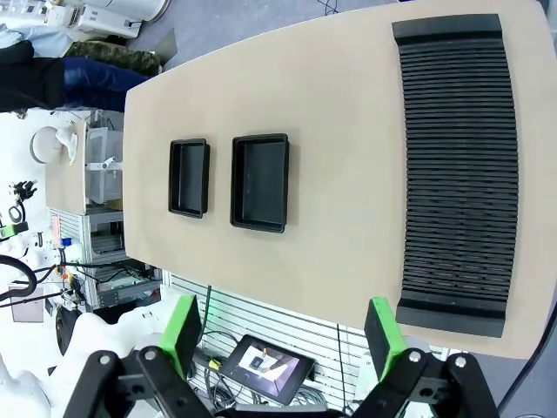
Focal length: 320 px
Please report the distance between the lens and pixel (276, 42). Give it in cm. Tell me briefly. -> Roughly 59.3 cm.
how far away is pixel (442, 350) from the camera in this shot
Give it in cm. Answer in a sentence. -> It's roughly 57.2 cm from the lens.
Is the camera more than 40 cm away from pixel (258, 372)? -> Yes
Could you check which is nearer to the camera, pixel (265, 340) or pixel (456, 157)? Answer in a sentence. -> Pixel (456, 157) is the nearer one.
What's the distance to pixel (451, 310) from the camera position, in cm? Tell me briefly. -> Around 41.2 cm.
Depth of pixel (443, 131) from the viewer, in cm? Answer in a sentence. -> The depth is 41.4 cm.
